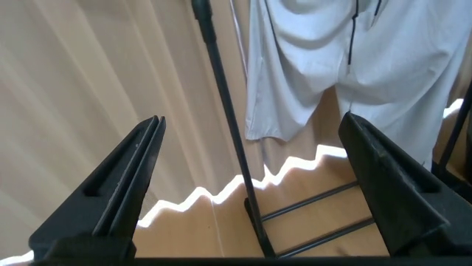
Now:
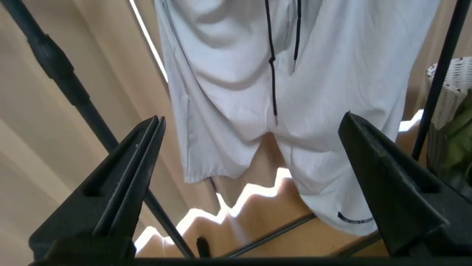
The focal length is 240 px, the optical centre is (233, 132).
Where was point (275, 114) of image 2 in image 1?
[348, 64]
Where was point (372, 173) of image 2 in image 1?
on the gripper
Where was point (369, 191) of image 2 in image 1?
on the gripper
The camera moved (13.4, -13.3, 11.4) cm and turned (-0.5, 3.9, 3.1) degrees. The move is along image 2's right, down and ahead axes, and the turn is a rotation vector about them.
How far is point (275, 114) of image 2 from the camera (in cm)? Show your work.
Same point in image 1: (348, 64)
Lens distortion: small
Without the rotation = (348, 64) rotated by (0.5, -3.9, -3.1) degrees = (325, 58)
Shift in y = 58 - 114 = -56 px
Pixels from centre = 58 - 132 = -74 px
Depth = (focal length · move down - pixels from centre · move ahead) / shift = (240 · (-13.3) - (-74) · 11.4) / (-56) = (-3192 - (-843.6)) / (-56) = -2348.4 / (-56) = 41.9 cm
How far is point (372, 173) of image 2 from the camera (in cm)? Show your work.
Same point in image 1: it moves with the camera, so can't triangulate
Depth ≈ 12.6 cm
